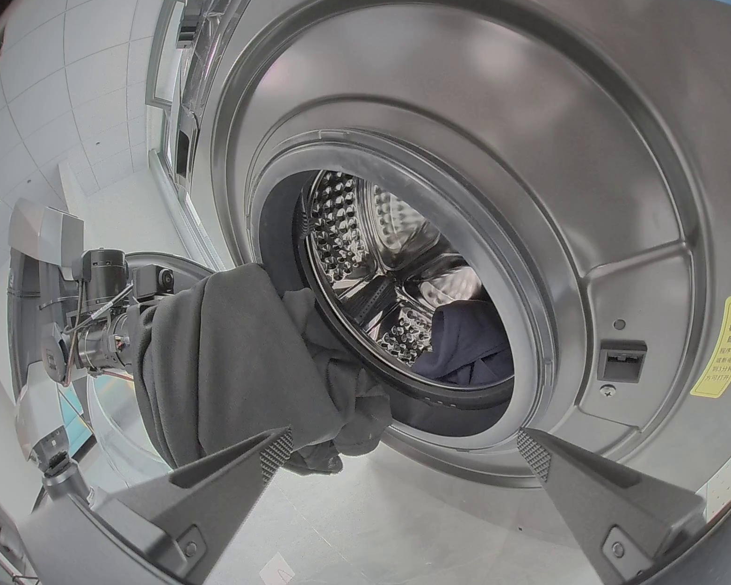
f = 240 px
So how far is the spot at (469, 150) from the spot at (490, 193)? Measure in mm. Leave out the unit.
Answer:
20
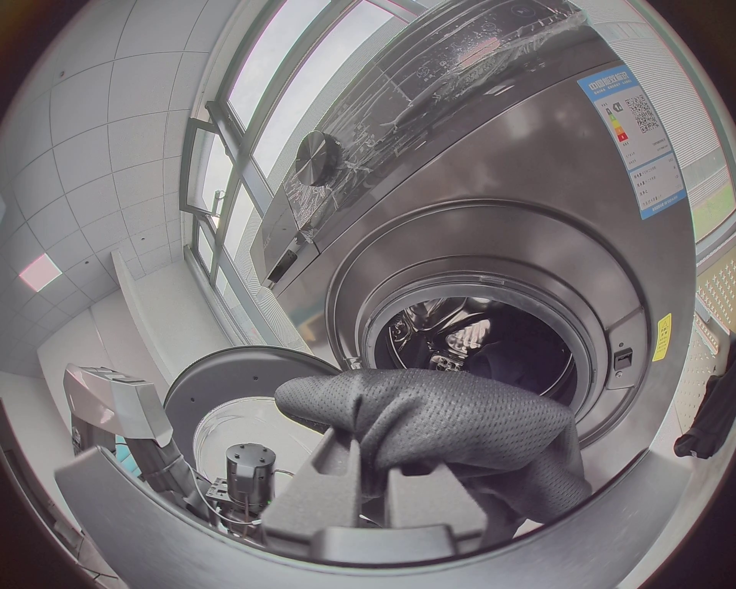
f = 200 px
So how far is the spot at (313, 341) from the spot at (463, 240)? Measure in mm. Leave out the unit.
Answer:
321
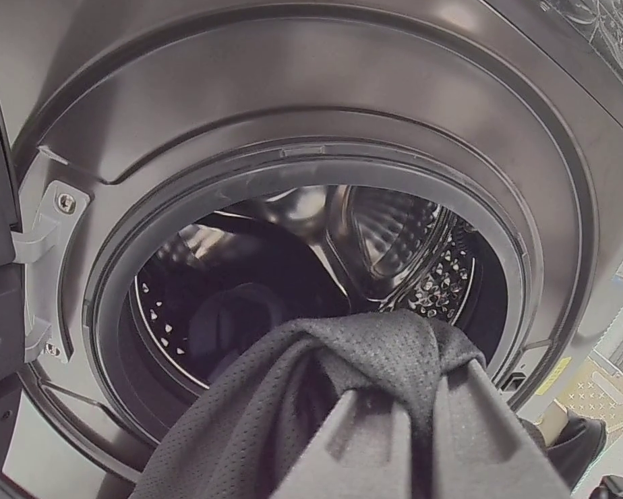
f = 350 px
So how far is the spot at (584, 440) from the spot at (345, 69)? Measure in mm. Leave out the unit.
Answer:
645
